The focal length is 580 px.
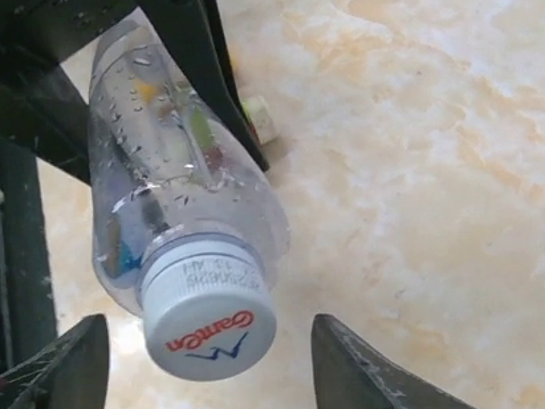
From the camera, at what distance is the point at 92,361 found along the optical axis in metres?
0.121

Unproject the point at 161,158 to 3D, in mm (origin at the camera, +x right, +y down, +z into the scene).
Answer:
(-29, -12, 148)

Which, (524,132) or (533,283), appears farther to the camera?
(524,132)

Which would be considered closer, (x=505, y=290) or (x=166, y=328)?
(x=166, y=328)

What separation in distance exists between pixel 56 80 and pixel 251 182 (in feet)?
0.308

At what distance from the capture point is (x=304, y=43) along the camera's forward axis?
1.257ft

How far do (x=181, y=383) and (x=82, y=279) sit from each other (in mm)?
90

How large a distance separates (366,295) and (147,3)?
0.179 m

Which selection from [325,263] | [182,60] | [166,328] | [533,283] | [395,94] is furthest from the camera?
[395,94]

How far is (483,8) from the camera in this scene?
1.207 feet

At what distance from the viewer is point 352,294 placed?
286 millimetres

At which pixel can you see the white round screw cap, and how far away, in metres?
[210,315], 0.126 metres

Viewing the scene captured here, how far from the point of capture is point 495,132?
320 mm

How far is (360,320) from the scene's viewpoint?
0.911ft

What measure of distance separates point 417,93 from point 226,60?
159mm

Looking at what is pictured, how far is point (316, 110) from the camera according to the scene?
0.352m

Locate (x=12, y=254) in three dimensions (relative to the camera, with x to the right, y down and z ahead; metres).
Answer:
(-0.163, 0.031, 0.345)

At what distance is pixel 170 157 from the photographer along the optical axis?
148 mm
